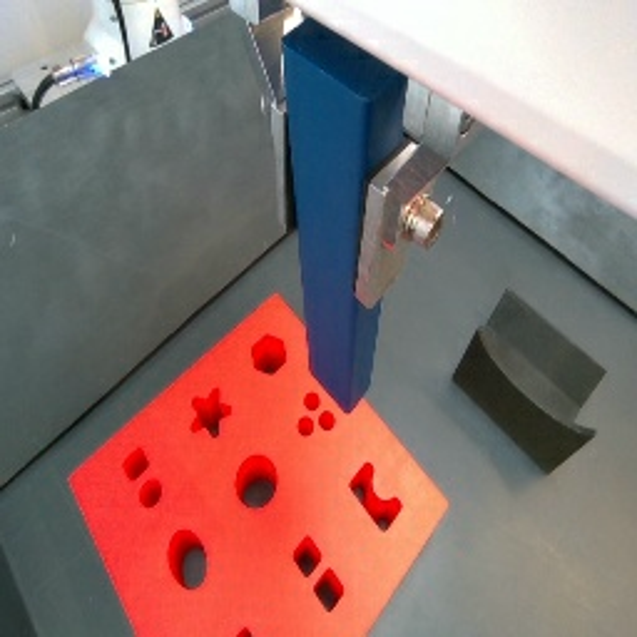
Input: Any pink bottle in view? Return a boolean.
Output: False
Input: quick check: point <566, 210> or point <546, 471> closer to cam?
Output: Point <546, 471>
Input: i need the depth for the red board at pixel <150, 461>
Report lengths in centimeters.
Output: 33.5 cm
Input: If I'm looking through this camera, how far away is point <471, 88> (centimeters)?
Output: 7.0 cm
